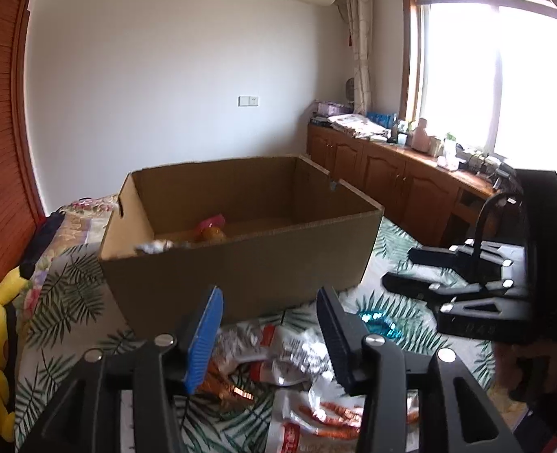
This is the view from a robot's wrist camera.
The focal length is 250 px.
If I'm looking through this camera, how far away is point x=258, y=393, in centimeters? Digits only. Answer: 20
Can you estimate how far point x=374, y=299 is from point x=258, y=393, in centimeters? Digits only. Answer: 20
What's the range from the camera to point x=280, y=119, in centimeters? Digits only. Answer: 207
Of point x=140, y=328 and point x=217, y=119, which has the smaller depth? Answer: point x=140, y=328
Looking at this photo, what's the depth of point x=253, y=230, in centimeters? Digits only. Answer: 44
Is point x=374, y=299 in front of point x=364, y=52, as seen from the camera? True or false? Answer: True.
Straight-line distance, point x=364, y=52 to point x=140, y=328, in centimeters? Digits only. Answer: 226
